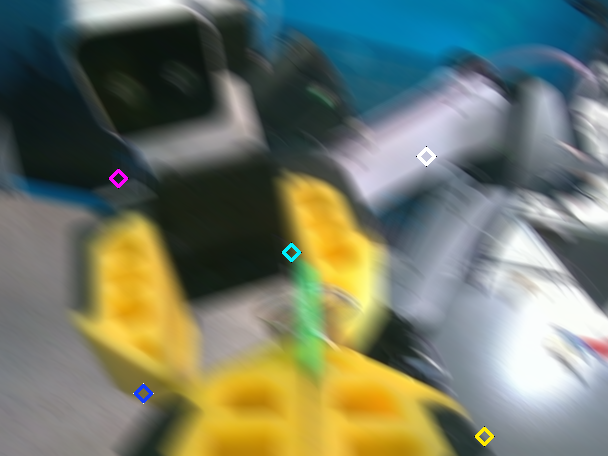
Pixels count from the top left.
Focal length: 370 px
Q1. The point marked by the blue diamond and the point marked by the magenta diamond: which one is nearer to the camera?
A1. The point marked by the blue diamond

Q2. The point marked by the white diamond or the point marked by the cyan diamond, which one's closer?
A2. The point marked by the cyan diamond

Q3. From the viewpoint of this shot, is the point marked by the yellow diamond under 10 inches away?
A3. No

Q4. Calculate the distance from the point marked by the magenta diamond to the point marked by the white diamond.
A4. 26.6 inches

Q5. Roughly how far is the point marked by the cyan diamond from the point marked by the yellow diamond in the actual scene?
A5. 20.3 inches

